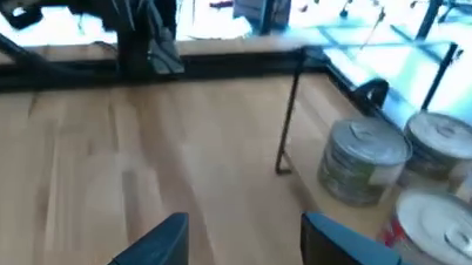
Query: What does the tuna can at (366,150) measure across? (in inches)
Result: Approximately 3.1 in.
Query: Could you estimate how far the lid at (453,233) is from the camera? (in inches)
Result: Approximately 12.5 in.
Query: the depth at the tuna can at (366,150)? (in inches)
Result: Approximately 15.4 in.
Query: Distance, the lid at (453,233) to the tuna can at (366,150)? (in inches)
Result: Approximately 4.4 in.
